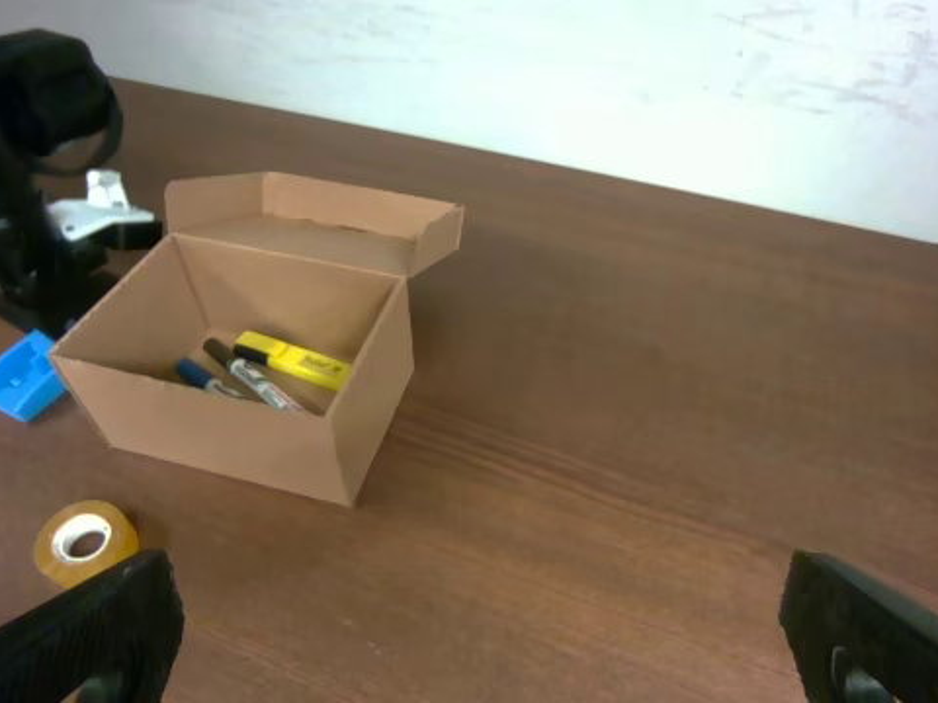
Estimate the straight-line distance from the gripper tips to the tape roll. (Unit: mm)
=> 424
